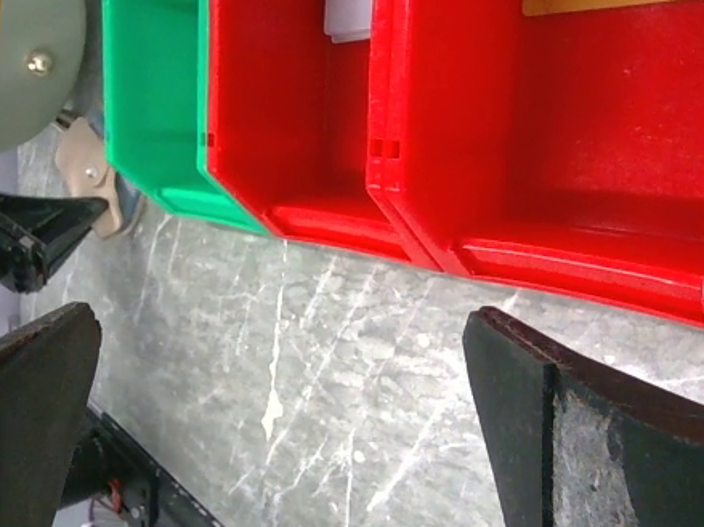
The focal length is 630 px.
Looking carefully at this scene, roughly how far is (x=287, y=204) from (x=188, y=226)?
17.3 cm

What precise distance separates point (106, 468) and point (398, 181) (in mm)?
514

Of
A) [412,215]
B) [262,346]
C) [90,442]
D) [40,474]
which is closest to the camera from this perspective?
[40,474]

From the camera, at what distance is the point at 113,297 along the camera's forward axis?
0.598m

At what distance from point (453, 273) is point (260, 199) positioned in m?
0.119

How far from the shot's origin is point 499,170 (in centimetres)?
28.4

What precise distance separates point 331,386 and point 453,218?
0.571 feet

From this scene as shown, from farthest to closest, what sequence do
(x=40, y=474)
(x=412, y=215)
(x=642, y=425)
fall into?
(x=412, y=215)
(x=40, y=474)
(x=642, y=425)

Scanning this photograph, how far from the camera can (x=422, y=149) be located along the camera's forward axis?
0.800 feet

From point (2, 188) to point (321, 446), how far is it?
575mm

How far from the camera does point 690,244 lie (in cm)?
24.3

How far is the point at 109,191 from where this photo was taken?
54.7cm

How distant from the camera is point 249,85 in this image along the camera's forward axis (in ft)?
1.063

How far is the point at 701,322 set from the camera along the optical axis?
21.9 cm

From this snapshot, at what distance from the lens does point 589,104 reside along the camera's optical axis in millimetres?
266

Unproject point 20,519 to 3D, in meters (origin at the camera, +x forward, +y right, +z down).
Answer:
(0.105, -0.057, 0.044)

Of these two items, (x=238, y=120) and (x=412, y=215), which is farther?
(x=238, y=120)

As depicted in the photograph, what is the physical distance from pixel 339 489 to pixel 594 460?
34.3 cm

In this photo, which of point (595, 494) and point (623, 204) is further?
point (623, 204)

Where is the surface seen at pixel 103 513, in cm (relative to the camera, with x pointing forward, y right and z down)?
(65.1, -26.1, 26.2)

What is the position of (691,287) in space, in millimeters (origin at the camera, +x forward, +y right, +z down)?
(211, 109, 8)

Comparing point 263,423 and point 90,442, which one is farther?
point 90,442

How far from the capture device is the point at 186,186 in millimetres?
416
